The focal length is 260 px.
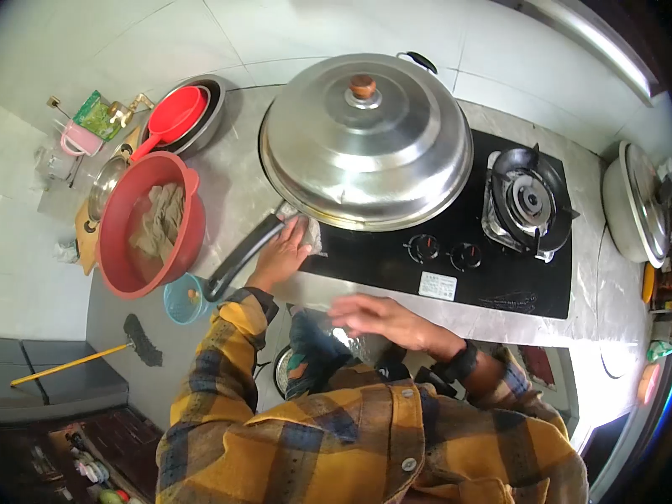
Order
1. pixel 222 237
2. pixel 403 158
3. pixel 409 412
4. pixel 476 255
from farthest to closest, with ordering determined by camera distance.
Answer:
pixel 222 237, pixel 476 255, pixel 403 158, pixel 409 412

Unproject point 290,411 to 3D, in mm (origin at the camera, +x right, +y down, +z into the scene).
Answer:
(-33, 131, 179)

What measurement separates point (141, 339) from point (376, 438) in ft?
6.85

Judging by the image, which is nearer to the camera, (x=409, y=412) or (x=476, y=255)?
(x=409, y=412)

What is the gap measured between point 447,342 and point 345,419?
0.597 ft

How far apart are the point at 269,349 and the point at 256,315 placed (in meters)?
1.13

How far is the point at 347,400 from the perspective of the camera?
209mm

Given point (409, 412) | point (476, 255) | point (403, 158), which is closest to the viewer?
point (409, 412)

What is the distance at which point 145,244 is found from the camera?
574 millimetres

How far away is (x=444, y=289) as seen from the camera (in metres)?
0.48

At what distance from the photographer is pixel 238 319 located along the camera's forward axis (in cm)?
34.8

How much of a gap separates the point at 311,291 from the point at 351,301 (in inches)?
6.76

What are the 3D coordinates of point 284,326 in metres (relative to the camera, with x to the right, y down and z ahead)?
(-0.285, 0.425, 1.385)

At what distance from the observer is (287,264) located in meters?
0.47

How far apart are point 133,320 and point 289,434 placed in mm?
2095

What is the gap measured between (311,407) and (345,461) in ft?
0.19

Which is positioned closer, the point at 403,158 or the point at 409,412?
the point at 409,412

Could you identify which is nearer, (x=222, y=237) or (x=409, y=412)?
(x=409, y=412)

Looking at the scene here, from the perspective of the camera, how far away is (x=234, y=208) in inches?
23.35

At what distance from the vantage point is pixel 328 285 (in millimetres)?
522

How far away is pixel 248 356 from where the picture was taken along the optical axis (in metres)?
0.33

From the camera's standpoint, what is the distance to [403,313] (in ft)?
1.05

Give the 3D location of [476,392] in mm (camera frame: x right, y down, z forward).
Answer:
(205, 197, 284)
